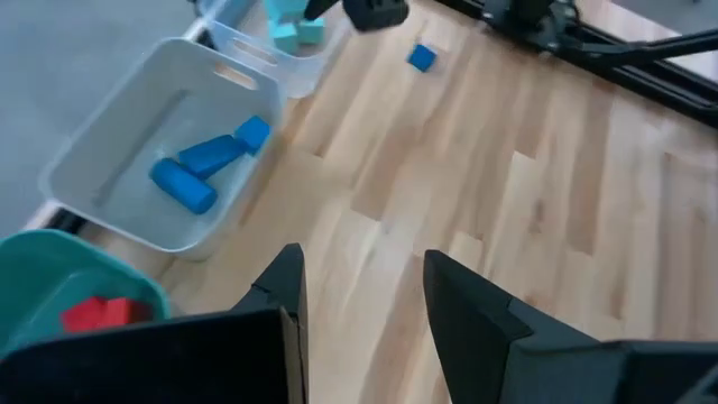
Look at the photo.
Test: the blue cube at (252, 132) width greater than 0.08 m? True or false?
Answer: False.
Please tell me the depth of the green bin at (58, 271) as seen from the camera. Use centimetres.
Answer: It's about 32.7 cm away.
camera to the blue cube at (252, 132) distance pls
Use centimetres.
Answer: Approximately 38.7 cm.
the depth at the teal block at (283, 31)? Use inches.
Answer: I'd say 17.5 in.
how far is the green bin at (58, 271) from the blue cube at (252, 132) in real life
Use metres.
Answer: 0.219 m
